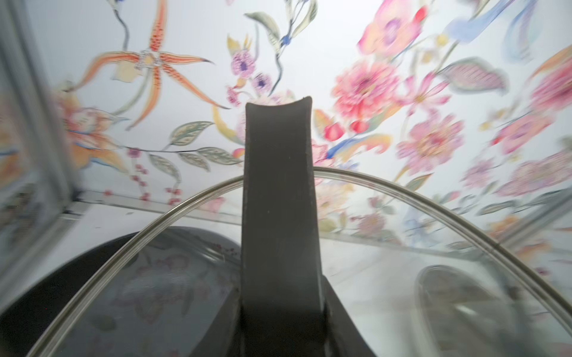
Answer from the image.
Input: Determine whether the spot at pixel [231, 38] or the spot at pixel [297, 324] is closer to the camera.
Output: The spot at pixel [297, 324]
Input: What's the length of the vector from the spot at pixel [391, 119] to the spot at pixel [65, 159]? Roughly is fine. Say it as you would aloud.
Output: Sixty-two centimetres
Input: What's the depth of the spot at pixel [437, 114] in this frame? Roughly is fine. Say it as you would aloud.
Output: Forty-one centimetres
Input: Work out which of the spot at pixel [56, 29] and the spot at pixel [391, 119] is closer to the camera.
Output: The spot at pixel [56, 29]
